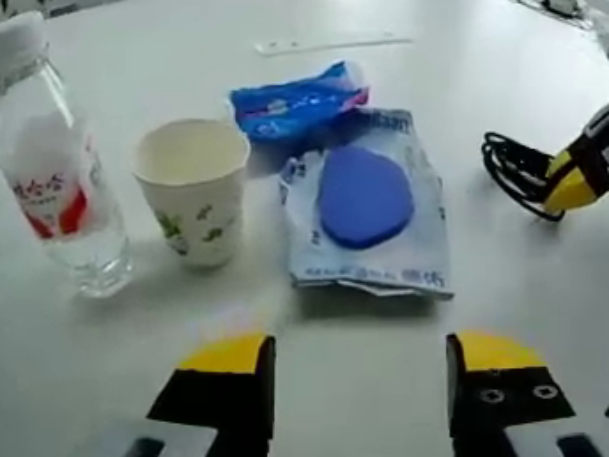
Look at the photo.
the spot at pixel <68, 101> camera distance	15.2 cm
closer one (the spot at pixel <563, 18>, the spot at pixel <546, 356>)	the spot at pixel <546, 356>
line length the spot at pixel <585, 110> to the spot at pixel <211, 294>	60.9 cm
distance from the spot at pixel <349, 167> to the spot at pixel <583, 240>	22.7 cm
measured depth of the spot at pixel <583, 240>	27.1 cm
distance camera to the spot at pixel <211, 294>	23.8 cm
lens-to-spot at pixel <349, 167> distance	31.2 cm
